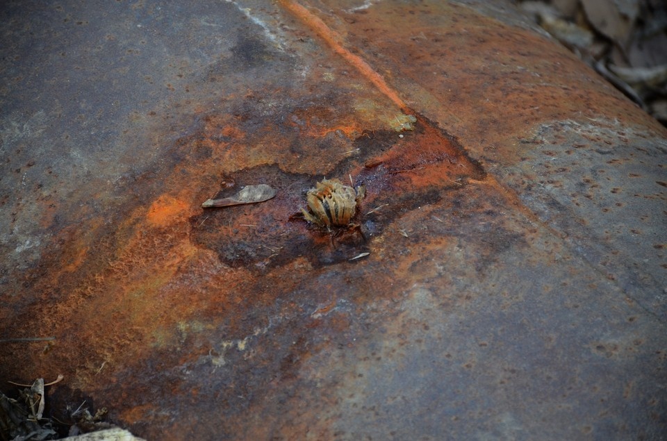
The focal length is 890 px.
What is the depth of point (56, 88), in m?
0.598
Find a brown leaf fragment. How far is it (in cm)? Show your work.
Location: (243, 196)
Endpoints: (201, 206), (275, 190)
Span in pixels = sqrt((275 - 201)**2 + (206 - 190)**2) = 76 px
True span ~ 4.6 cm
Distance = focal length * true span / span in pixels = 890 * 4.6 / 76 = 53.9 cm
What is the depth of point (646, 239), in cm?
52.5
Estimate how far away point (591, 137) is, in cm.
60.5
